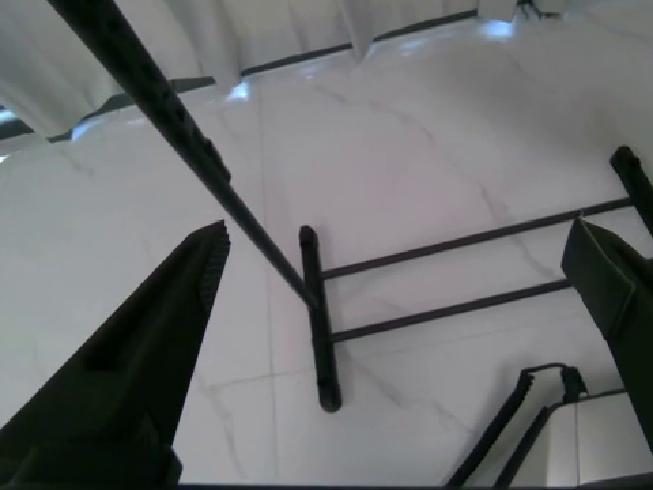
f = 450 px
How much depth separates pixel (x=434, y=184) from pixel (x=56, y=187)? Reply in plain English.
=> Along the optical axis, pixel (x=56, y=187) is offset behind pixel (x=434, y=184) by 0.29 metres.
How much depth separates pixel (x=517, y=362) from pixel (x=363, y=93)? Reply in plain English.
=> Along the optical axis, pixel (x=363, y=93) is offset behind pixel (x=517, y=362) by 0.42 metres.
How much depth separates pixel (x=455, y=445) from pixel (x=377, y=305)? Reply in plain English.
=> Along the optical axis, pixel (x=377, y=305) is offset behind pixel (x=455, y=445) by 0.16 metres.
what is distance of pixel (x=97, y=226) to the camera
Reply in plain English.
=> The distance from the camera to pixel (x=97, y=226) is 1.19 metres.
what's the real distance pixel (x=455, y=445) to pixel (x=517, y=362)
Reply in plain English.
=> The distance separating pixel (x=455, y=445) and pixel (x=517, y=362) is roughly 0.19 metres.
